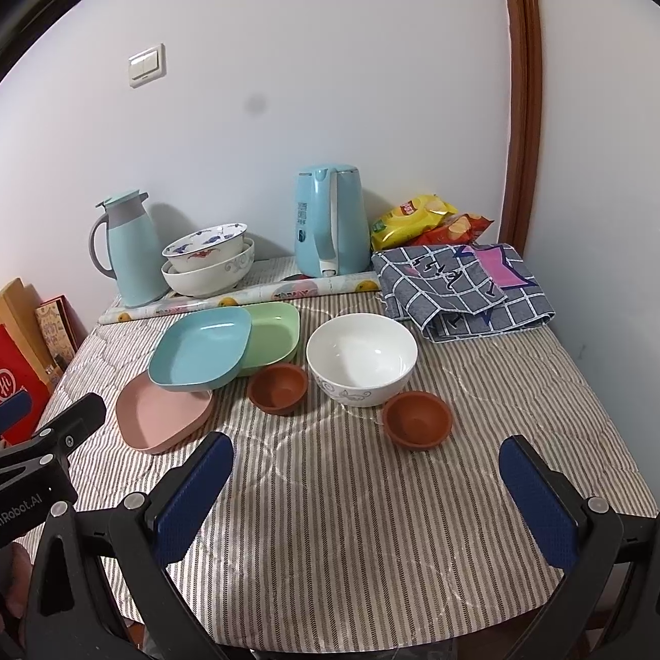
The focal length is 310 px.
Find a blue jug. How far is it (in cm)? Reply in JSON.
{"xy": [133, 243], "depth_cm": 46.7}
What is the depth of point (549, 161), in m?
0.495
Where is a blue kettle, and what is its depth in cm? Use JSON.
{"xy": [333, 243], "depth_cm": 50.3}
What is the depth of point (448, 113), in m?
0.513
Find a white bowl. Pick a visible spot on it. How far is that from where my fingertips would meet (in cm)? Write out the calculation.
Where the fingertips would meet: pixel (369, 432), depth ≈ 12.9 cm
White bowl: pixel (361, 358), depth ≈ 38.9 cm
Ahead = object depth − fingertip depth = 38.9 − 12.9 = 26.0 cm
Right of the fingertips ≈ -0.8 cm
Down from the fingertips ≈ -2.1 cm
Total distance = √(ahead² + right² + down²) = √(26.0² + (-0.8)² + (-2.1)²) = 26.1 cm
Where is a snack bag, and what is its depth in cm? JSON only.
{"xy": [421, 214], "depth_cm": 55.9}
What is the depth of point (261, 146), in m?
0.516
